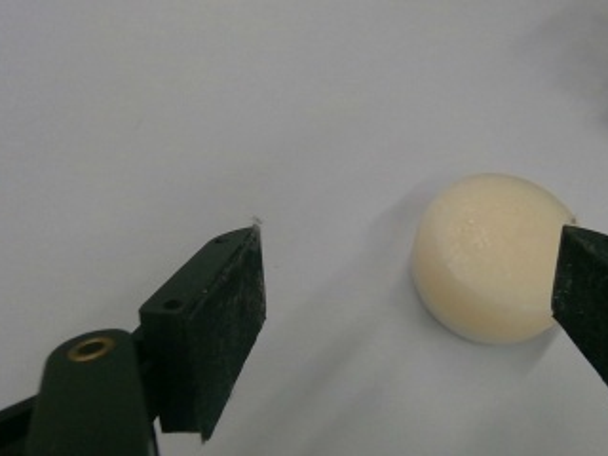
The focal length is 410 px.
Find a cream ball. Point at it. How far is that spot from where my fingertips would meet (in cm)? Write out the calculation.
Where the fingertips would meet: at (402, 255), depth ≈ 11.4 cm
Cream ball: at (489, 255), depth ≈ 14.7 cm
Forward = object depth - fingertip depth = 14.7 - 11.4 = 3.3 cm
Right of the fingertips ≈ 3.4 cm
Down from the fingertips ≈ 0.2 cm
Total distance = sqrt(forward^2 + right^2 + down^2) = sqrt(3.3^2 + 3.4^2 + 0.2^2) = 4.7 cm
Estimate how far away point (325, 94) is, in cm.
23.8
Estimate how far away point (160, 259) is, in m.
0.17
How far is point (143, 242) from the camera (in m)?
0.18
